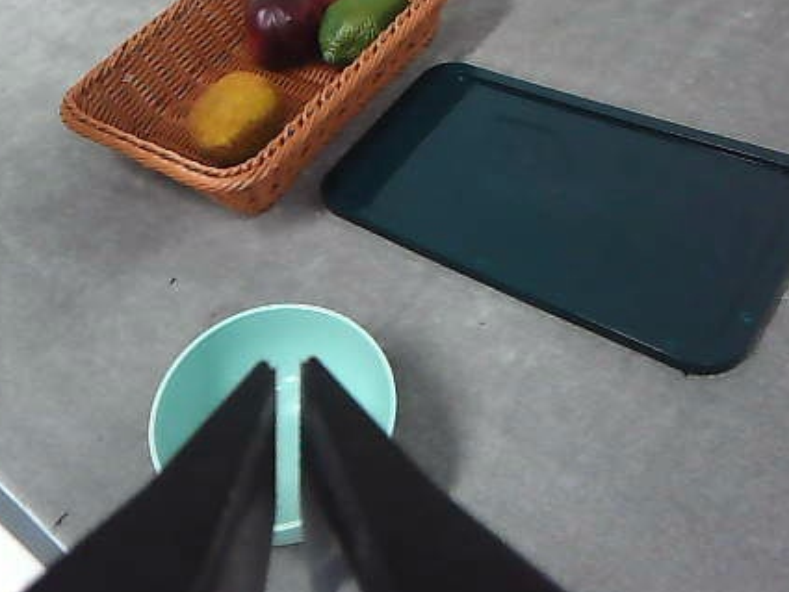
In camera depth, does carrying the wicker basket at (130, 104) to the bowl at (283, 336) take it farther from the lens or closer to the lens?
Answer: closer
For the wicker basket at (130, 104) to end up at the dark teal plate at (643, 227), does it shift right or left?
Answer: right
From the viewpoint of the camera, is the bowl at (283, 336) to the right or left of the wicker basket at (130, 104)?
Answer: right
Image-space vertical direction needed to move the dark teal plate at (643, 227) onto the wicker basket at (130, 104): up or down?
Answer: up
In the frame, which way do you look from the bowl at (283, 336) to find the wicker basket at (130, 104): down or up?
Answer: up
